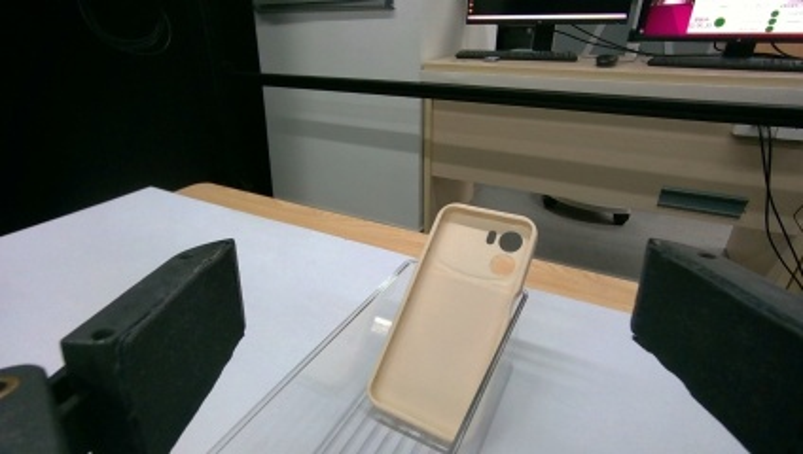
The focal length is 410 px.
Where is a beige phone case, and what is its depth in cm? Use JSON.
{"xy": [453, 318], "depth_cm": 30.0}
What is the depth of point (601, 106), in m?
0.95
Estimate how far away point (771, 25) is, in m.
1.22
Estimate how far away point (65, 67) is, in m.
1.24
